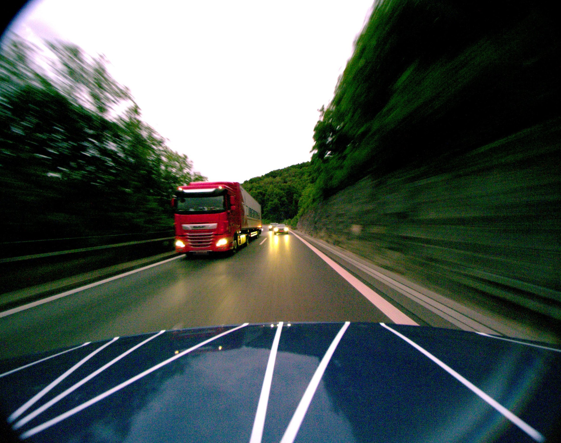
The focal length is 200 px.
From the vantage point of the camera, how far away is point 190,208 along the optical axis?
1024cm

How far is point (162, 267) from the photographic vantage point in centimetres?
802

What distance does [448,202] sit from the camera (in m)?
4.46

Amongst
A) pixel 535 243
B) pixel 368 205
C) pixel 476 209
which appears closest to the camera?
pixel 535 243

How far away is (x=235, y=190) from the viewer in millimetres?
11004

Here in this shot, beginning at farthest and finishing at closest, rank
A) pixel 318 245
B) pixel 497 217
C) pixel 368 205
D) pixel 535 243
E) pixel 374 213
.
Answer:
pixel 318 245
pixel 368 205
pixel 374 213
pixel 497 217
pixel 535 243

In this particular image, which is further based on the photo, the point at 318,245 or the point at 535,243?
the point at 318,245

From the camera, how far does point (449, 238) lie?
13.4ft

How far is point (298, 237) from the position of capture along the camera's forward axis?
2038cm

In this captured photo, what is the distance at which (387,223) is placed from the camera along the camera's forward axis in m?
6.69

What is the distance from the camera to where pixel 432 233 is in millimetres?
4616

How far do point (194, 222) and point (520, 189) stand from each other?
9.53 metres

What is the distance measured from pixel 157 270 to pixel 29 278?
3.14 meters

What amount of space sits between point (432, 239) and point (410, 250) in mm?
675

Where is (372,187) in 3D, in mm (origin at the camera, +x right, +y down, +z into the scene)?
(4183, -1662, 9040)

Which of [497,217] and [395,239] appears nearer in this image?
[497,217]

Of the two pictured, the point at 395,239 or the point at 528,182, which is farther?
the point at 395,239

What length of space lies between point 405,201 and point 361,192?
4.20 metres

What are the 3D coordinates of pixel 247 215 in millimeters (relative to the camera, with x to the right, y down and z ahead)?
(-2424, -556, 13976)

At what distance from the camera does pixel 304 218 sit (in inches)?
1297

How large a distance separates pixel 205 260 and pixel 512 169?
394 inches

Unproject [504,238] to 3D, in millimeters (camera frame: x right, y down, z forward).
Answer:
(3542, 230, 3129)

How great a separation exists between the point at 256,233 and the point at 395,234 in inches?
563
